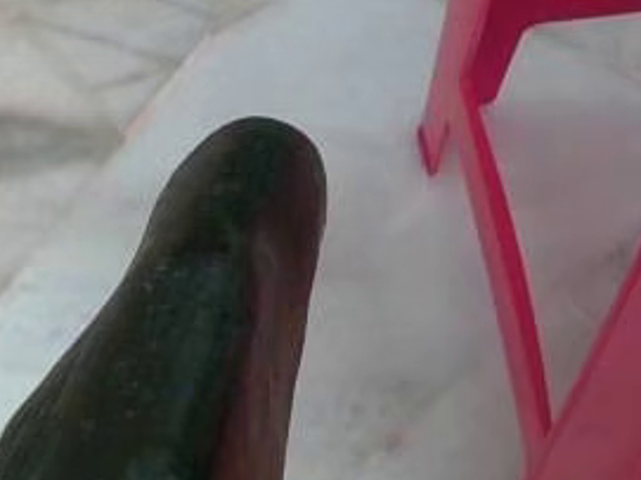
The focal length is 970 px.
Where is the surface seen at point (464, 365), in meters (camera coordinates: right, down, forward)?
(0.089, 0.076, 0.595)

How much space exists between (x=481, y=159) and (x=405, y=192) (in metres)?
0.145

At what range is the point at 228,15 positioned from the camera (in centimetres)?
74.6

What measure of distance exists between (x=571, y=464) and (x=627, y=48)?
0.393 meters

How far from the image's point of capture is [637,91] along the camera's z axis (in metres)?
0.665

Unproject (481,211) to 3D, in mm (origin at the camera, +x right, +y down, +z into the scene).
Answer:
(88, -16, 521)

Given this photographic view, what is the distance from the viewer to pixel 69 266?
66.0cm

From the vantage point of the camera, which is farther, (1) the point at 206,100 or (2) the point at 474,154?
(1) the point at 206,100

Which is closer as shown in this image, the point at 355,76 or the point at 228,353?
the point at 228,353

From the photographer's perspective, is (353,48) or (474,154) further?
(353,48)

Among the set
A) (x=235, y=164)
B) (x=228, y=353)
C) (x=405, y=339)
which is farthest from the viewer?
(x=405, y=339)

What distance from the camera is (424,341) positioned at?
0.606 m

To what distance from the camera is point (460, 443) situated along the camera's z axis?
1.885 feet

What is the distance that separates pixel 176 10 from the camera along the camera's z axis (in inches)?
29.65

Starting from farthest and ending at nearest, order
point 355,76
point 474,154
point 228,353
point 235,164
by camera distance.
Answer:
point 355,76 > point 474,154 > point 235,164 > point 228,353

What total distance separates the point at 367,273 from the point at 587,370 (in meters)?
0.290

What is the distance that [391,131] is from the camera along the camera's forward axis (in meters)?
0.680

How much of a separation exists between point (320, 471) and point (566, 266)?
0.646ft

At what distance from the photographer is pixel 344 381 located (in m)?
0.600

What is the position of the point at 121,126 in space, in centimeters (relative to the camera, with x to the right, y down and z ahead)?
(-14.2, -8.3, 70.8)

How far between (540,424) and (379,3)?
0.392 m

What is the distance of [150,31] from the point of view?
746 mm
